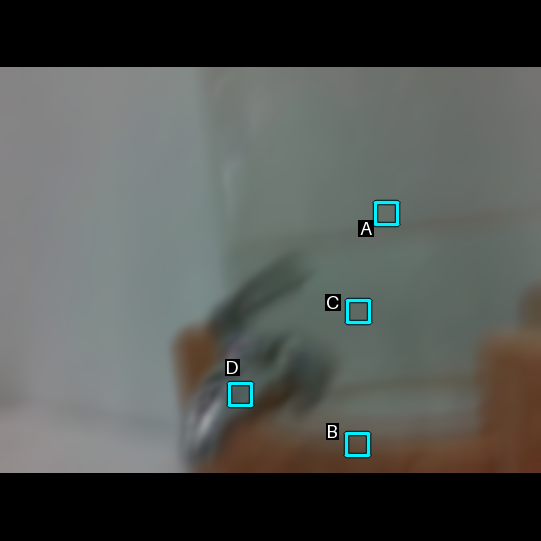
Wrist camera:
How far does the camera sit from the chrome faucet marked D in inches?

9.6 in

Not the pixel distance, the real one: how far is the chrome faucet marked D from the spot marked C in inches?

2.2 in

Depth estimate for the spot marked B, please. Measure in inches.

10.0 in

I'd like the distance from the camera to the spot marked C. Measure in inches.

10.1 in

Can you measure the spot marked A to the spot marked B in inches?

3.5 in

